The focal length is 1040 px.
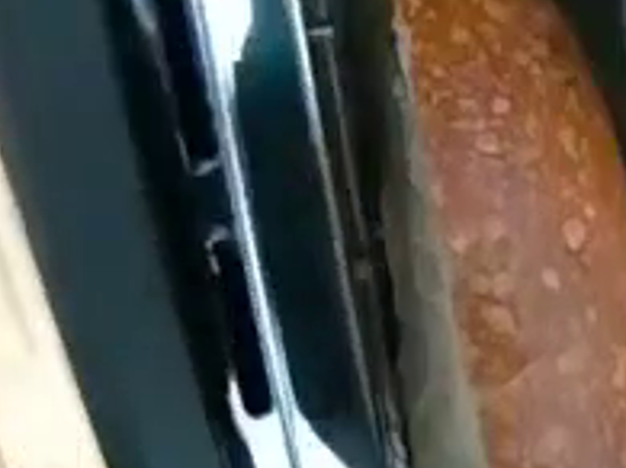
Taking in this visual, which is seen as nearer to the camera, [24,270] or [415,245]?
[415,245]

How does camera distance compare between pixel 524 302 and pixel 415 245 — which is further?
pixel 415 245

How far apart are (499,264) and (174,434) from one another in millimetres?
44

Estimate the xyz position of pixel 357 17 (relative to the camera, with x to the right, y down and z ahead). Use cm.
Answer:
(0.5, -2.0, 10.0)

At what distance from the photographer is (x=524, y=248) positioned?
77mm

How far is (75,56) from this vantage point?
0.094m

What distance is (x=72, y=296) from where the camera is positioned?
0.100 m

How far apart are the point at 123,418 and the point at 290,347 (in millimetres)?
18

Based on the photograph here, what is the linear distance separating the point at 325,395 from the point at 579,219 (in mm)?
39

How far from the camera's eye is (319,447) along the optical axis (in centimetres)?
10.8

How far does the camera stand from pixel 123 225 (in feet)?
0.323

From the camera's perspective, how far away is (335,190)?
102 millimetres

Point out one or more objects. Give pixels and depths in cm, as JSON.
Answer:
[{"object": "toast slice", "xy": [537, 261], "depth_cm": 7.7}]

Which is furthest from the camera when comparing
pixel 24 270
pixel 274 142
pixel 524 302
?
pixel 24 270

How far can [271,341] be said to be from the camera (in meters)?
0.105

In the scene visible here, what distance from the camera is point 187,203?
102 mm

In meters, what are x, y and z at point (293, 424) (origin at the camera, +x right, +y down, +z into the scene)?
(-0.002, 0.020, 0.108)

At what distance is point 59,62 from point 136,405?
0.033 m
